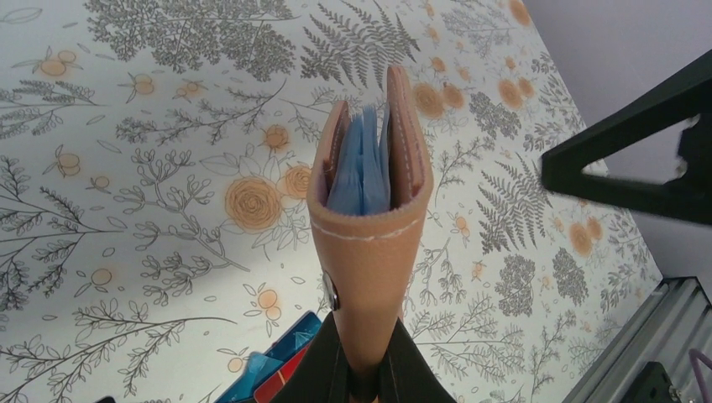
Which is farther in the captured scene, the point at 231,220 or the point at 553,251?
the point at 553,251

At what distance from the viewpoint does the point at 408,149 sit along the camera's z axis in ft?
0.218

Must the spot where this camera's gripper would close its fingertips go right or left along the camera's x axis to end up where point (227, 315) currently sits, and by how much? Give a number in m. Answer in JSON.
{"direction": "left", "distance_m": 0.081}

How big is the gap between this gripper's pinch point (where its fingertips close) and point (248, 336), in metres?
0.155

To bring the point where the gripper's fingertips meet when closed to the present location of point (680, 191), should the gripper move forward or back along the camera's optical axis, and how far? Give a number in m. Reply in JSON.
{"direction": "forward", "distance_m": 0.041}

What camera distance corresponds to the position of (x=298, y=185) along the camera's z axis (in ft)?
0.894

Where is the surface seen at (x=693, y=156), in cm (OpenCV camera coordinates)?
(12.5, -1.6, 13.4)

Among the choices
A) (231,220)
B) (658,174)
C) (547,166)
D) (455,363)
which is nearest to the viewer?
(547,166)

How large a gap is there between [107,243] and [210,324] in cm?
7.4

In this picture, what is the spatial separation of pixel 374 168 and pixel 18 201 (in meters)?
0.218

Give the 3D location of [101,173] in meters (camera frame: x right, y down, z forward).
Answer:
(-0.151, -0.016, 0.212)

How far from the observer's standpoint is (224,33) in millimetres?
280

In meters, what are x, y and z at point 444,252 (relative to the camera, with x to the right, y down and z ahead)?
(0.077, 0.046, 0.322)

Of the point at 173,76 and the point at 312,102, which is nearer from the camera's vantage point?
the point at 173,76

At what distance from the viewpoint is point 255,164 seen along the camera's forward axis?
26.0cm

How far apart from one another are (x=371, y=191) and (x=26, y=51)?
260 millimetres

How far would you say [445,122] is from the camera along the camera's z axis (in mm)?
376

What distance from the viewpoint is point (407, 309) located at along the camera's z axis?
286 millimetres

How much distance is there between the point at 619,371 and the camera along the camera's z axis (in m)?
0.389

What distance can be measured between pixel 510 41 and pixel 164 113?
450 millimetres

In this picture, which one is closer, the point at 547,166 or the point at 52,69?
the point at 547,166

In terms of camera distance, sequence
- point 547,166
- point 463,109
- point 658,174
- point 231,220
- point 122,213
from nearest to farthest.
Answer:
point 547,166 → point 122,213 → point 231,220 → point 463,109 → point 658,174

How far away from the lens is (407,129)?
0.235 ft

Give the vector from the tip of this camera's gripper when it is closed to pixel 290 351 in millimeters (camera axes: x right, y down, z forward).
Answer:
(-45, 62, 136)

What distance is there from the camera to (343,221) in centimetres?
5.1

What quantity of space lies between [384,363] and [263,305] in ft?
0.599

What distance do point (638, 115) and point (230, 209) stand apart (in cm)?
21.9
